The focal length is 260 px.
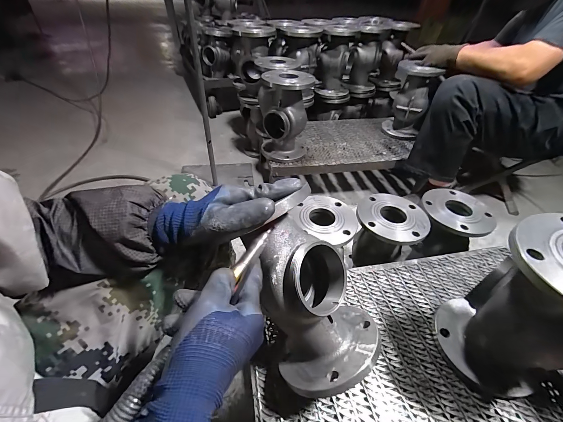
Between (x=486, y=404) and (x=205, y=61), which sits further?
(x=205, y=61)

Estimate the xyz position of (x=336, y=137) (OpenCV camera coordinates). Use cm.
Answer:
(23.9, -32.4, 114.9)

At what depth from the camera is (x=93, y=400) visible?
0.28 metres

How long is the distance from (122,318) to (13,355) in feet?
0.40

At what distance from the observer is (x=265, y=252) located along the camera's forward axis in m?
0.35

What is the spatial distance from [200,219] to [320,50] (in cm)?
123.6

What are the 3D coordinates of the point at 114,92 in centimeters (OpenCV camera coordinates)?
(-122.2, -86.7, 185.9)

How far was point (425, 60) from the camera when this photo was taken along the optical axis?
0.97m

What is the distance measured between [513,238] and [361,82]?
1.25 metres

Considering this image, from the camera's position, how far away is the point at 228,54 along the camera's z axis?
1.53 m

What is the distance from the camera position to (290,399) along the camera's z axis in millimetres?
435

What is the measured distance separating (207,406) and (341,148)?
3.348 ft

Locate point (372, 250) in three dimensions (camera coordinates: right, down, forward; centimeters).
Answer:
(23.7, 10.3, 68.3)

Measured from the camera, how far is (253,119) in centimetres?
126.0

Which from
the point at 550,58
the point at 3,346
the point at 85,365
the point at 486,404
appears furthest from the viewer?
the point at 550,58

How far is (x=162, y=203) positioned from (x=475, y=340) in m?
0.57

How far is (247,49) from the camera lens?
1142 mm

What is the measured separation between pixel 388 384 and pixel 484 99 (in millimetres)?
810

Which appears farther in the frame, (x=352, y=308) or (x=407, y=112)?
(x=407, y=112)

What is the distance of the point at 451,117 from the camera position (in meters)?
0.82

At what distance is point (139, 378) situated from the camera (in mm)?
208

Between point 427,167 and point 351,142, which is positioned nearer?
point 427,167

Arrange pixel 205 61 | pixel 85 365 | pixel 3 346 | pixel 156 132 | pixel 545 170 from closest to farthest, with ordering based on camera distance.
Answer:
pixel 3 346, pixel 85 365, pixel 545 170, pixel 205 61, pixel 156 132
